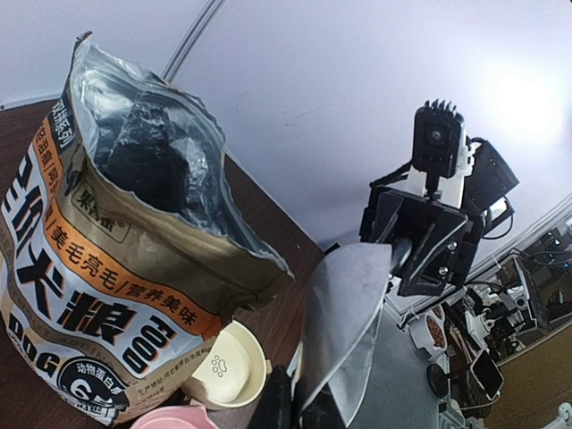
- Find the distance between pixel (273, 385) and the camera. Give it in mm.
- 77mm.
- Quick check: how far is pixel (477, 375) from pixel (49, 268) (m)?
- 0.903m.
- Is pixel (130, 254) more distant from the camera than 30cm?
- Nope.
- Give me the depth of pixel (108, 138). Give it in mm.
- 197mm.
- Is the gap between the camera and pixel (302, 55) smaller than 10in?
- Nope.
